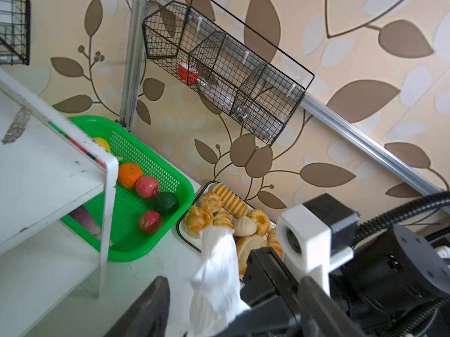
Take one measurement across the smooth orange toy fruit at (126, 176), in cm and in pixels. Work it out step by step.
Real span ≈ 6.3 cm
Edge pixels: (121, 184), (135, 164)
Span in the image = √((135 − 121)² + (184 − 164)²) = 24 px
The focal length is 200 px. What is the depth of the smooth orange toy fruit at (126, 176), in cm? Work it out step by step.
Depth = focal length × real span ÷ span in the image = 200 × 6.3 ÷ 24 = 52.5 cm
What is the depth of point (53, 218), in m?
0.152
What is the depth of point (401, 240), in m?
0.174
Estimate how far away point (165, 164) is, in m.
0.560
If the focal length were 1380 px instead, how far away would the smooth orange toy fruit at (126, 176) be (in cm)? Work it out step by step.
Depth = focal length × real span ÷ span in the image = 1380 × 6.3 ÷ 24 = 362.2 cm
